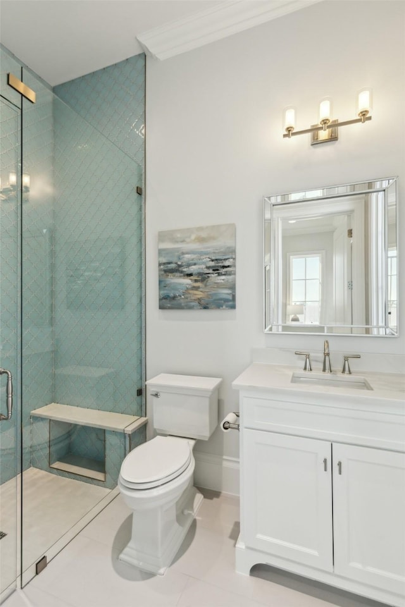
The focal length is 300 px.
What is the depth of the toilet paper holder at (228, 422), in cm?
153.1
